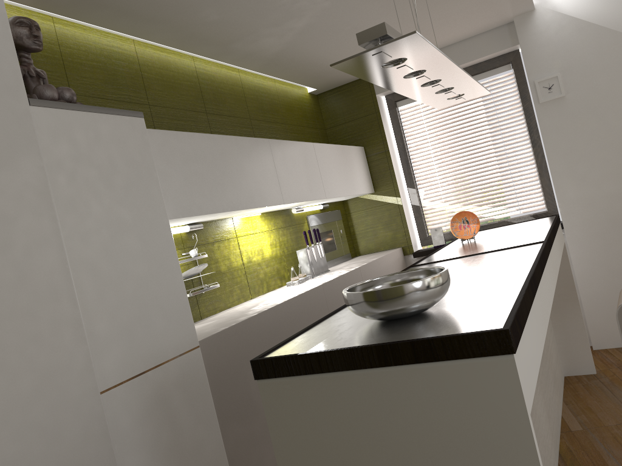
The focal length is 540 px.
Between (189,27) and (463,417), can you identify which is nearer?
(463,417)

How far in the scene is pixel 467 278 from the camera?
1.92 meters

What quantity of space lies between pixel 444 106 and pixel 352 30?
2.73 feet

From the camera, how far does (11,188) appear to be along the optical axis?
1681mm

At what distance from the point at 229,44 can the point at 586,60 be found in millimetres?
2642

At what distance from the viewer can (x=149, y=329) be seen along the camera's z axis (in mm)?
2058

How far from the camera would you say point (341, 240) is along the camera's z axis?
4.86 metres

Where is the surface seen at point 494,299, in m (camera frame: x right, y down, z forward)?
(0.50, 0.18, 1.46)

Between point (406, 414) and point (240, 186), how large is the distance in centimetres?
202

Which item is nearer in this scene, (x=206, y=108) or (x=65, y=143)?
(x=65, y=143)

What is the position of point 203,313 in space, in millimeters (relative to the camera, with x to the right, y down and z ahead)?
(-610, 455, 3047)

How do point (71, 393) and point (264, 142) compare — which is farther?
point (264, 142)

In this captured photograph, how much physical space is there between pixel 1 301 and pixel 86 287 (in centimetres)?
30

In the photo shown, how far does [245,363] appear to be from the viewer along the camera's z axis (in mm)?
2531

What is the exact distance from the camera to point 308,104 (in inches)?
193

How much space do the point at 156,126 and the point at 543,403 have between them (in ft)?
8.30

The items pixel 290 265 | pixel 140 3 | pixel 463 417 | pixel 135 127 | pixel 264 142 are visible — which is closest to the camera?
pixel 463 417

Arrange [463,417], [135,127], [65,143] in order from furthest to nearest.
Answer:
[135,127] > [65,143] > [463,417]

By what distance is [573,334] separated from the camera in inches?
148

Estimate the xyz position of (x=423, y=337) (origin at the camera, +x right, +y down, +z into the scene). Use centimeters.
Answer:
(26, 24, 123)

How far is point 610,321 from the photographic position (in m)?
4.13

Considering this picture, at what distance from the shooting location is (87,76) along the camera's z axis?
2666 millimetres

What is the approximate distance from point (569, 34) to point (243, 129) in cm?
254
